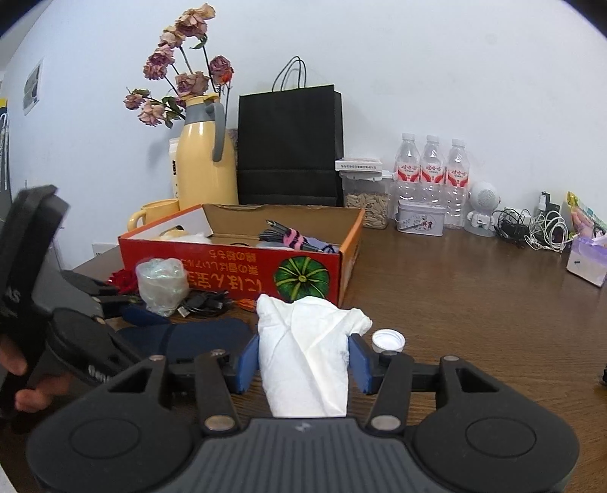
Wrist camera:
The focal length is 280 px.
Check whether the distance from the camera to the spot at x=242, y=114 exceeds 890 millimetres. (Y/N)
N
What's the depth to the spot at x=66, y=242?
1232 millimetres
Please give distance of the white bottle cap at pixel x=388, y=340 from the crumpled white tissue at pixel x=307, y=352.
133 millimetres
